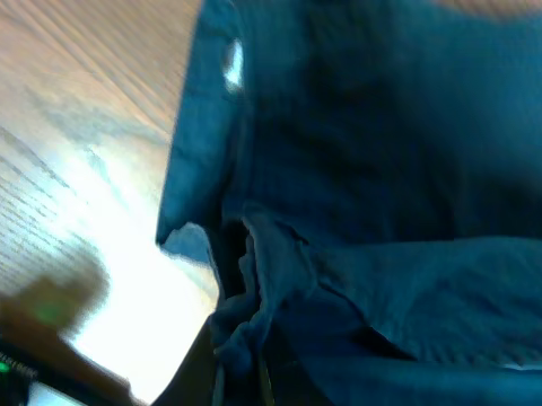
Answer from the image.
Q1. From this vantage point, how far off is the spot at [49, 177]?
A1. 0.26 m

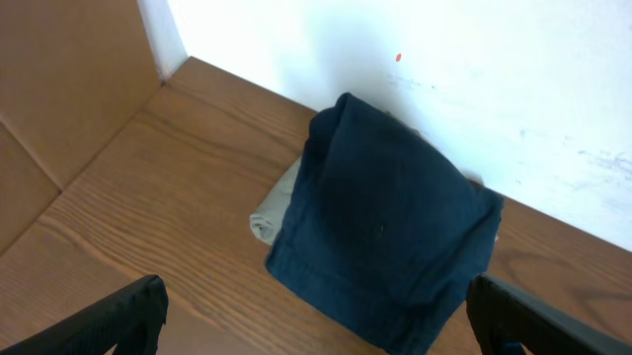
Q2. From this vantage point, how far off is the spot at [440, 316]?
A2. 0.38 m

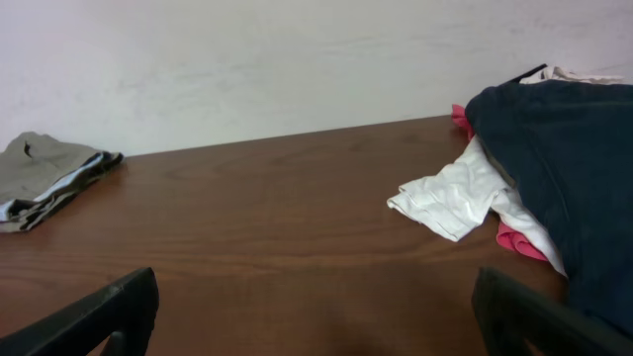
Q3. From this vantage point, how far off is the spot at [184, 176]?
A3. 0.56 m

